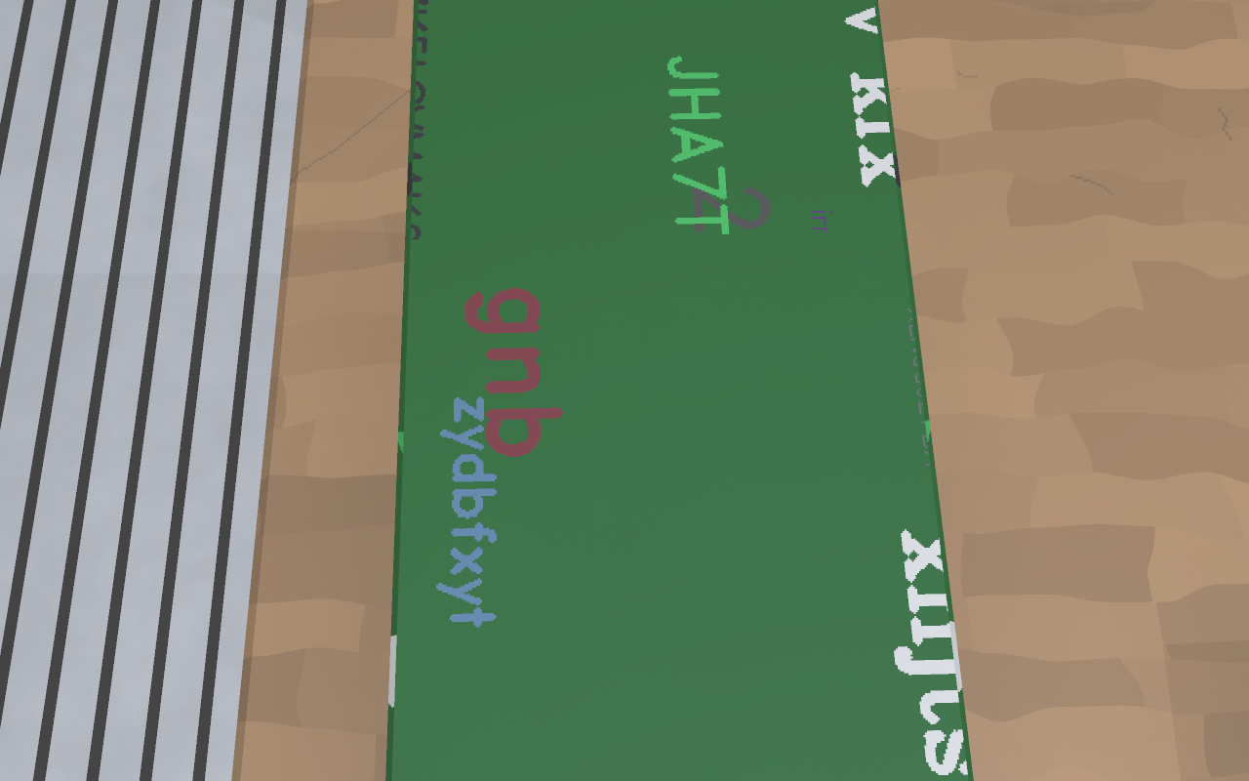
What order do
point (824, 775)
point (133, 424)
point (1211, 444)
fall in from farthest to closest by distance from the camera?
1. point (133, 424)
2. point (1211, 444)
3. point (824, 775)

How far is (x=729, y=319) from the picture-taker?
16.8cm

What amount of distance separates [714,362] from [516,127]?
0.140ft

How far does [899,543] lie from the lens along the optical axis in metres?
0.158

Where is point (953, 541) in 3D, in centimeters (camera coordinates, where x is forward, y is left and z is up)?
(24.0, -5.9, -2.7)

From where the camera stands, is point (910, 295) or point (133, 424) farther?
point (133, 424)

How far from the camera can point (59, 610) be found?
922 millimetres

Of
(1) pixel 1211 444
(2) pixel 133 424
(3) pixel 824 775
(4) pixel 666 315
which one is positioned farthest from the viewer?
(2) pixel 133 424

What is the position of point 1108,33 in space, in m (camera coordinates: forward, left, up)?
(0.282, -0.102, 0.075)

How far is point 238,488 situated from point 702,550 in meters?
0.851

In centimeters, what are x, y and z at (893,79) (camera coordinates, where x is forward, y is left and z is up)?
(27.7, -5.6, 6.5)

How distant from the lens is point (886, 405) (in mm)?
164

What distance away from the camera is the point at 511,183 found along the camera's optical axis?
0.175 meters

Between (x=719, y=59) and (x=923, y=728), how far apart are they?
92mm

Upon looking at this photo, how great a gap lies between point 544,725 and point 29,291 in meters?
0.976

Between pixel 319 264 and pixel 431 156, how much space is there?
8.9cm

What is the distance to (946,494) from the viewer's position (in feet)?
0.798

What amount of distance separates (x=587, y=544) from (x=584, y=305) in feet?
0.102

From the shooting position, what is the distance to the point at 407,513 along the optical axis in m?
0.158

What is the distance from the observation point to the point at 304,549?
23.7cm

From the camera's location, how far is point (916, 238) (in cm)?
26.3

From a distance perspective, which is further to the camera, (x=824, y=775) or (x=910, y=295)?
(x=910, y=295)
